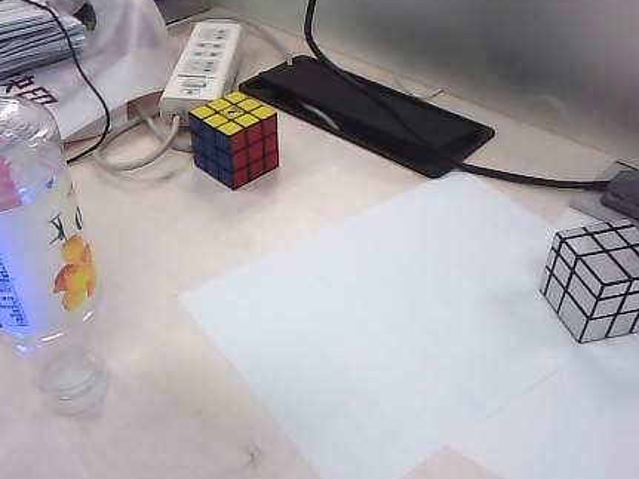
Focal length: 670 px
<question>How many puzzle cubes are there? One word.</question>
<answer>Two</answer>
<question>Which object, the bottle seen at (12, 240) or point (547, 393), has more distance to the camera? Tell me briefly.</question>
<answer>Farther: point (547, 393)</answer>
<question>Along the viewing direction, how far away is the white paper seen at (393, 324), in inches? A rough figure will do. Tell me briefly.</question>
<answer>Roughly 19 inches.</answer>
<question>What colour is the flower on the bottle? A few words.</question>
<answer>Orange and yellow</answer>
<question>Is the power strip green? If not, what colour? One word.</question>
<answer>White</answer>
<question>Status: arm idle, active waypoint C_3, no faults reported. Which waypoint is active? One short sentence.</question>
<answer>The active waypoint is C_3.</answer>
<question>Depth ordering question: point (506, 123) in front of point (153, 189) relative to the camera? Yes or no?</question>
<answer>no</answer>
